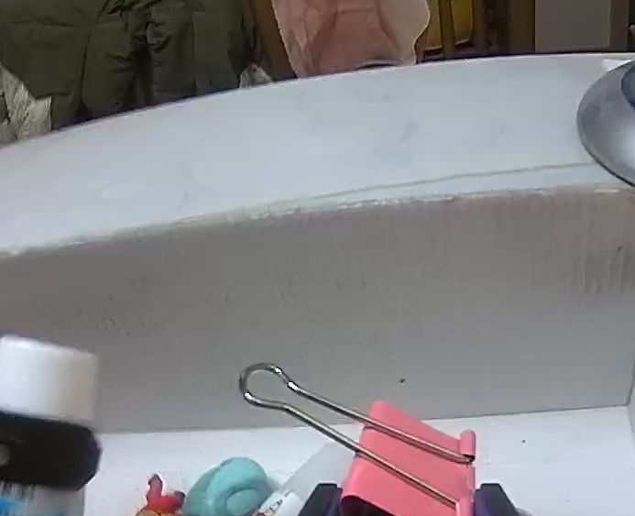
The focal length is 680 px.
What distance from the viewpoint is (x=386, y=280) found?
23.3 cm

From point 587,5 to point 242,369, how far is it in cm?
202.6

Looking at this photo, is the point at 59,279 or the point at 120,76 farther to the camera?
the point at 120,76

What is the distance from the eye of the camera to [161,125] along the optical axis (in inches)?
21.59

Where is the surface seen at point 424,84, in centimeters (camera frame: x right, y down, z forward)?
(7.9, -13.4, 51.0)

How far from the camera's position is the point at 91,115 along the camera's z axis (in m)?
1.297

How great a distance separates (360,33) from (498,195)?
0.896 meters

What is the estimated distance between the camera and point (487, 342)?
243 millimetres

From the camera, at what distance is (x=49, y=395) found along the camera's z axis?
0.171 meters

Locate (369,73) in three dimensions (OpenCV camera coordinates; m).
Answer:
(0.039, -0.150, 0.540)

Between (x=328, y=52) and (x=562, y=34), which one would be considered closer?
(x=328, y=52)

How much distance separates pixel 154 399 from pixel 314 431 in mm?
71

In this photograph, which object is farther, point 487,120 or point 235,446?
point 487,120

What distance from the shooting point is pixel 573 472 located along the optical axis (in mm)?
240

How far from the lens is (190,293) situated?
24.7 centimetres

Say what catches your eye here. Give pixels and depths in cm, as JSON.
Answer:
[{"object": "pink binder clip", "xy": [408, 494], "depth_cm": 13.2}, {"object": "box", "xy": [334, 301], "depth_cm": 24.1}]

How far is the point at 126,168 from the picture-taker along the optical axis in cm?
50.5

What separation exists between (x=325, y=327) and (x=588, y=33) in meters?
2.054
